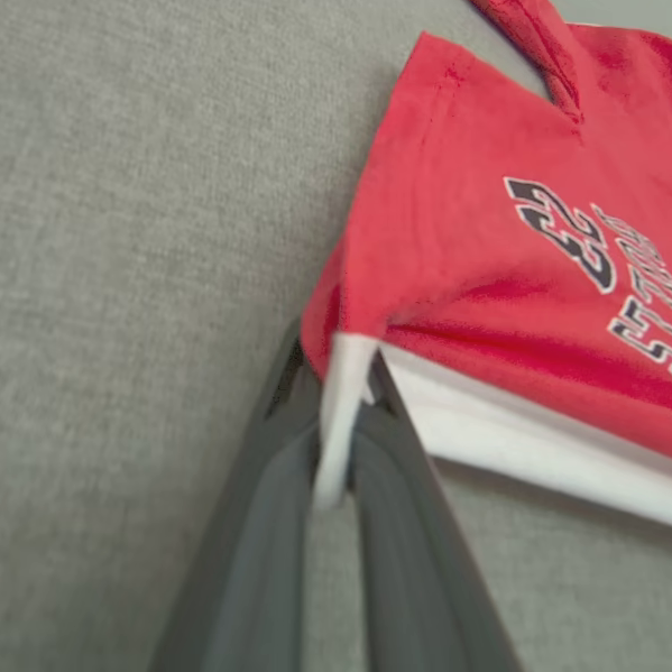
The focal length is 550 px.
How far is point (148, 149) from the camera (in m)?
0.118
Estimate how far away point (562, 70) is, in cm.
26.0
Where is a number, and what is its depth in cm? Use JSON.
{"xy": [605, 279], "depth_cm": 16.9}
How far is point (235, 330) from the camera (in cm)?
10.9
